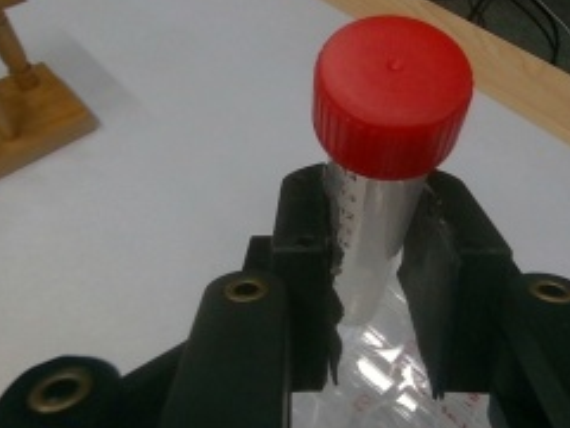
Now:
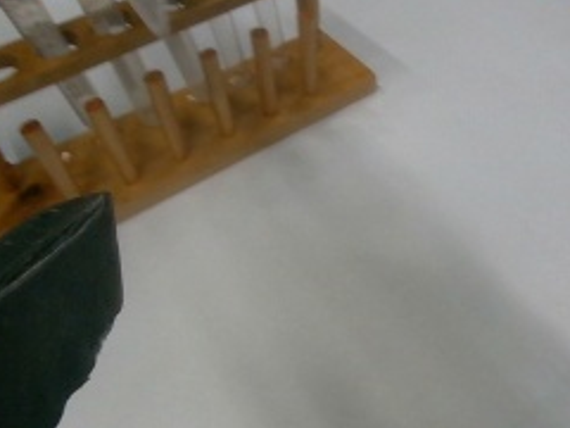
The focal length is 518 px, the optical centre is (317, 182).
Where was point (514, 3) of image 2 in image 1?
[265, 29]
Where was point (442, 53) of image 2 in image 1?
[178, 84]
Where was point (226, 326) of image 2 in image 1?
out of view
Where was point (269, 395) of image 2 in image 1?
out of view
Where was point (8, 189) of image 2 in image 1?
out of view
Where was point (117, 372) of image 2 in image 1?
out of view
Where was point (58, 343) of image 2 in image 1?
on the gripper
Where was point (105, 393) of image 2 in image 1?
out of view
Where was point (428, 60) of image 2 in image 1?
[161, 92]
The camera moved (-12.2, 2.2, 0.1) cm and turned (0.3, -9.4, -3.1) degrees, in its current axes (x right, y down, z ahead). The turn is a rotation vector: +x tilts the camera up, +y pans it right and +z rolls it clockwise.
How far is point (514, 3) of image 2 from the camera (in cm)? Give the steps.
Same point in image 1: (265, 29)
Lens distortion: small
With the camera's turn undone = (265, 29) rotated by (-0.3, 9.4, 3.1) degrees = (358, 32)
Disparity in x = 358 - 514 = -156 px
Pixels from centre = 358 - 317 = 41 px
Depth = (focal length · move right - pixels from centre · move ahead) / disparity = (518 · (-12.2) - 41 · 0.1) / (-156) = (-6319.6 - 4.1) / (-156) = -6323.7 / (-156) = 40.5 cm
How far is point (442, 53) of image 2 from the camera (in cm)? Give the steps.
Same point in image 1: (178, 84)
Lens distortion: small
With the camera's turn undone = (178, 84) rotated by (-0.3, 9.4, 3.1) degrees = (271, 85)
Disparity in x = 271 - 442 = -171 px
Pixels from centre = 271 - 317 = -46 px
Depth = (focal length · move right - pixels from centre · move ahead) / disparity = (518 · (-12.2) - (-46) · 0.1) / (-171) = (-6319.6 - (-4.6)) / (-171) = -6315 / (-171) = 36.9 cm
